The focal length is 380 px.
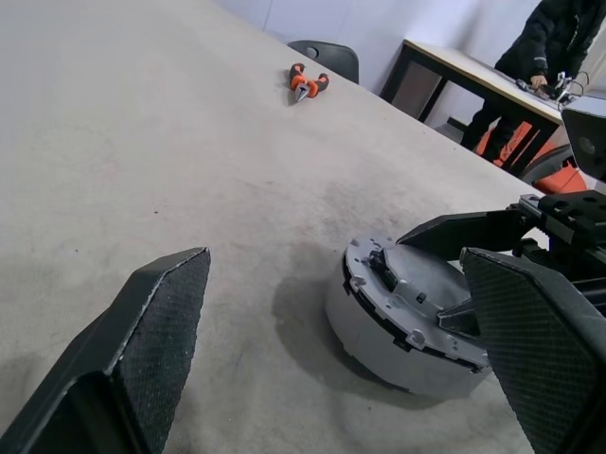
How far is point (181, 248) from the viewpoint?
0.188m

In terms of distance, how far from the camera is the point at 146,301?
0.225 ft

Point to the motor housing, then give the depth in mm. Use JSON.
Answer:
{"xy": [368, 349], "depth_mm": 162}

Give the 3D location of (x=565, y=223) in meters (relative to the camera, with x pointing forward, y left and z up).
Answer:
(0.178, -0.127, 0.002)

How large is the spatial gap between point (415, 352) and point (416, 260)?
0.058 meters

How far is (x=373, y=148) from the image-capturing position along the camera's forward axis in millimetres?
408

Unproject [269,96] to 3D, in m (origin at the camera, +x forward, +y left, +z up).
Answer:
(0.409, 0.037, 0.145)

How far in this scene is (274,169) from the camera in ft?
0.944

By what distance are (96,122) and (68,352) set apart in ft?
0.755

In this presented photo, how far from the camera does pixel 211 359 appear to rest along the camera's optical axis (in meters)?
0.148

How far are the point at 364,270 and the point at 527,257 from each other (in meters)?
0.097

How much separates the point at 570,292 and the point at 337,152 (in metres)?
0.302

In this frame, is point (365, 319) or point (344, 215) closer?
point (365, 319)

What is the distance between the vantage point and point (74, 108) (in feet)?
0.823

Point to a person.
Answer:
(558, 38)

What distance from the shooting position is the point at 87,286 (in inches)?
6.01

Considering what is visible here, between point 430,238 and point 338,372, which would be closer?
point 338,372

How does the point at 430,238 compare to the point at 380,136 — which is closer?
the point at 430,238

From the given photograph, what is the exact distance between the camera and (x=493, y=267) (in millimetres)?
89
